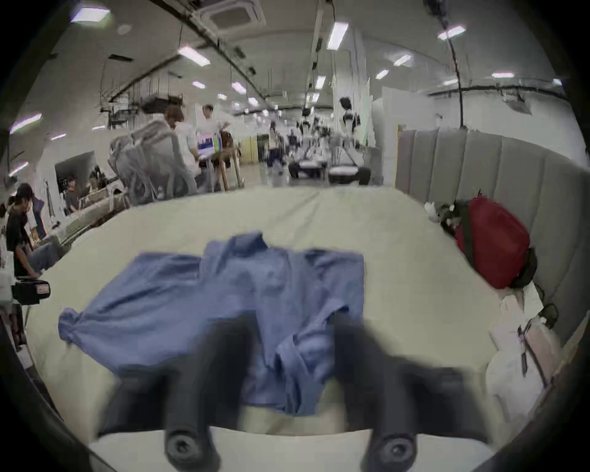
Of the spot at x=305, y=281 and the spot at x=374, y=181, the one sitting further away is the spot at x=374, y=181.
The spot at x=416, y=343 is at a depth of 0.2 m.
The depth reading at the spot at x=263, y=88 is 5.8 m.
